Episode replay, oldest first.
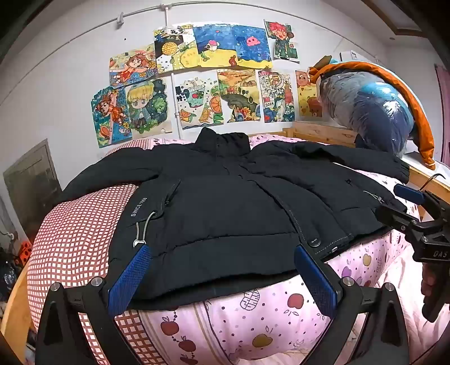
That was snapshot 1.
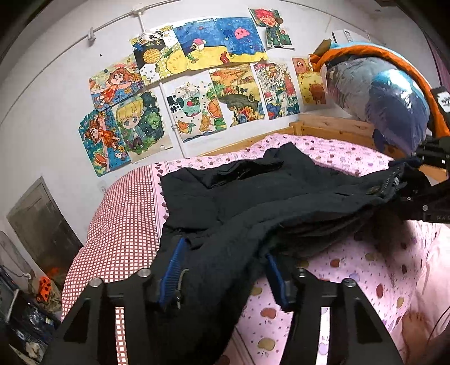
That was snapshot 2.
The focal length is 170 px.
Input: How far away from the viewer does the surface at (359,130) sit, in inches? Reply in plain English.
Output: From the viewpoint of this photo, the surface at (359,130) is 22.2 inches away.
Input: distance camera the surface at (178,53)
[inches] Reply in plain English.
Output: The z-distance from the camera to the surface at (178,53) is 26.6 inches.
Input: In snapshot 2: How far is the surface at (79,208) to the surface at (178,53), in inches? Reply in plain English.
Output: As the crow flies, the surface at (79,208) to the surface at (178,53) is 44.7 inches.
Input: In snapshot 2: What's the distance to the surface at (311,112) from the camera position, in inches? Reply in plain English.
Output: The camera depth at the surface at (311,112) is 39.4 inches.
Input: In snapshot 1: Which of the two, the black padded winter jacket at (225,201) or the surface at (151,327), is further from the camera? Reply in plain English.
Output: Ranking the black padded winter jacket at (225,201) and the surface at (151,327) by depth, the farther comes out as the black padded winter jacket at (225,201).
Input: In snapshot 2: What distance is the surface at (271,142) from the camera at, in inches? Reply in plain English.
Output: The distance between the lens and the surface at (271,142) is 30.2 inches.
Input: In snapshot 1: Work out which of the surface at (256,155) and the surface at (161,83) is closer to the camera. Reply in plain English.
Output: The surface at (256,155) and the surface at (161,83) differ in depth, and the closer of them is the surface at (256,155).
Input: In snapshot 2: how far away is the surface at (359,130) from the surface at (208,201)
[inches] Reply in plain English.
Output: The distance from the surface at (208,201) to the surface at (359,130) is 29.1 inches.
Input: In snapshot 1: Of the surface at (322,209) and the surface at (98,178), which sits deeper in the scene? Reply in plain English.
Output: Ranking the surface at (322,209) and the surface at (98,178) by depth, the farther comes out as the surface at (98,178).
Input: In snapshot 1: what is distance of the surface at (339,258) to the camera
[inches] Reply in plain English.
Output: From where the picture was taken, the surface at (339,258) is about 7.1 inches away.
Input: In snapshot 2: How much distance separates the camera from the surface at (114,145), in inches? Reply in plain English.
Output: The depth of the surface at (114,145) is 31.6 inches.
